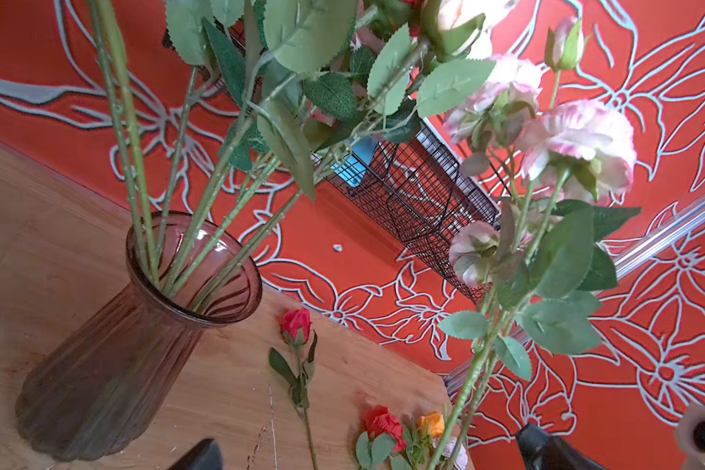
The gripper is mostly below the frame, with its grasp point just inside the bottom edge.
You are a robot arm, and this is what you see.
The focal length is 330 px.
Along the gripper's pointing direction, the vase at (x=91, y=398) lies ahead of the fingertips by 5 inches.
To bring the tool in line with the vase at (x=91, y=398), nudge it left.
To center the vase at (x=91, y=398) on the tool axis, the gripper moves 9 inches to the left and 4 inches down.
